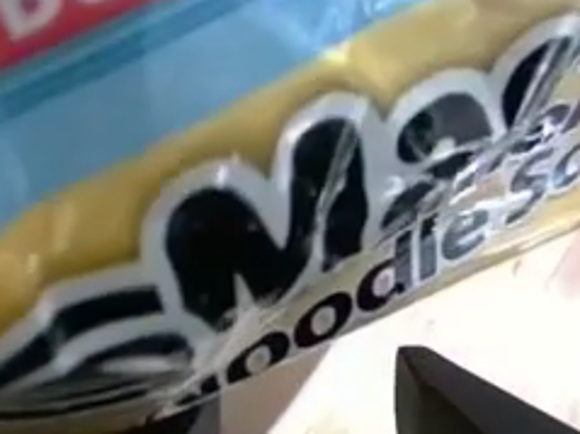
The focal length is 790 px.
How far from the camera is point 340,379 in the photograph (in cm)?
24.7

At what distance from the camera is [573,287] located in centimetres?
40.0

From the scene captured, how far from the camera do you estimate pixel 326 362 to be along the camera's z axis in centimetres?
24.2

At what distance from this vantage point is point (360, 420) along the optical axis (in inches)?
9.98

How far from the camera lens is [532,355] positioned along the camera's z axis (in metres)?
0.360

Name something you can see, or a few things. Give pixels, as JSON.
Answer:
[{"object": "beef-flavour packet", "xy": [173, 120]}]
